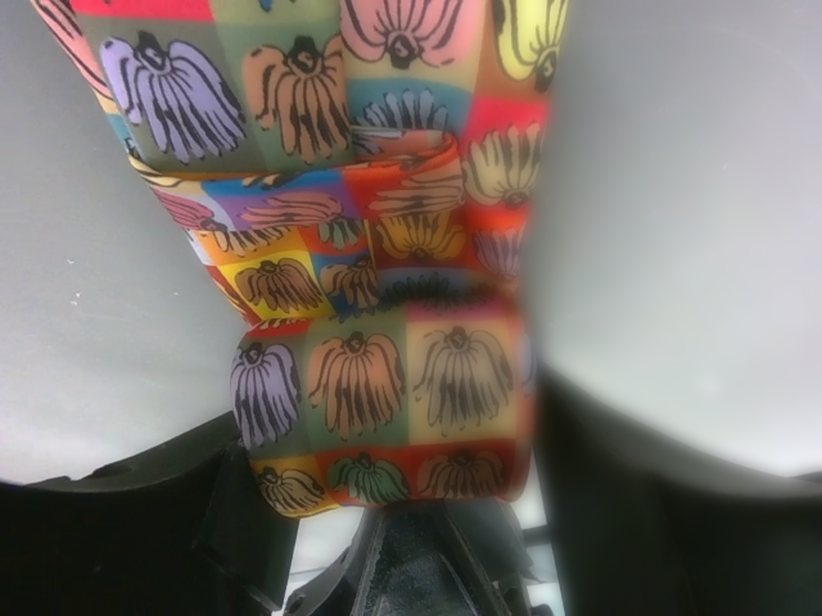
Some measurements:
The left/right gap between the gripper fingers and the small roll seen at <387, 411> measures 0.006 metres left.
